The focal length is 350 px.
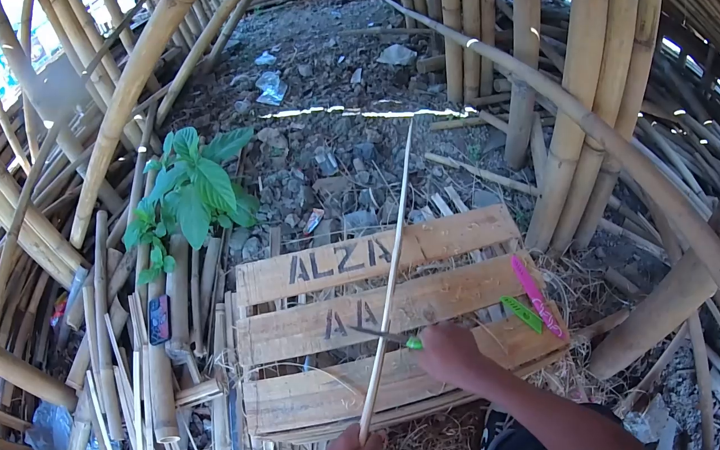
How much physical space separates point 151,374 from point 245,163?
3.451 ft

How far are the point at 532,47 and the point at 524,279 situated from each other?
88.6 cm

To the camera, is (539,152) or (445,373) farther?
(539,152)

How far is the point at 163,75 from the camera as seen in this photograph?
2184mm

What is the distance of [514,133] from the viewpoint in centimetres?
127.3

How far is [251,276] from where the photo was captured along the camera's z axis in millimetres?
664

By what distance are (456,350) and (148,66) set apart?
0.792 metres

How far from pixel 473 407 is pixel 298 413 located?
53.4cm

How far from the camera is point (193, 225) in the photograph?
1039 mm

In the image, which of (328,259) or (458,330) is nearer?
(458,330)

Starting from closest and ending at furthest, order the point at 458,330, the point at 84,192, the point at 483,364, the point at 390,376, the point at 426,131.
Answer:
the point at 483,364
the point at 458,330
the point at 390,376
the point at 84,192
the point at 426,131

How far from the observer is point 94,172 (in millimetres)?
762

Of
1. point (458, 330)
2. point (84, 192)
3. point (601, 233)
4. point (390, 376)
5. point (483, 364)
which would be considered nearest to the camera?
point (483, 364)

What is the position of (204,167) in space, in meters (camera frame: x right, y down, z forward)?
(-0.501, -0.192, 1.029)

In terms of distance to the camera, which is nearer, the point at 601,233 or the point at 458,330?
the point at 458,330

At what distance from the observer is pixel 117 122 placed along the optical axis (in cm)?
66.5

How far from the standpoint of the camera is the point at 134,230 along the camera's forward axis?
1071 mm

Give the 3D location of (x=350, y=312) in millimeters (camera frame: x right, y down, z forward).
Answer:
(-16, 156, 603)

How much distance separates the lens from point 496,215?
715 mm

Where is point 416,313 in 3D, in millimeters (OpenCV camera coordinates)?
(102, 156, 594)

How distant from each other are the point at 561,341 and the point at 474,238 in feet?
0.906

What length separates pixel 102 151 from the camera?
0.720 m

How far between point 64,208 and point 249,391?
1.476m
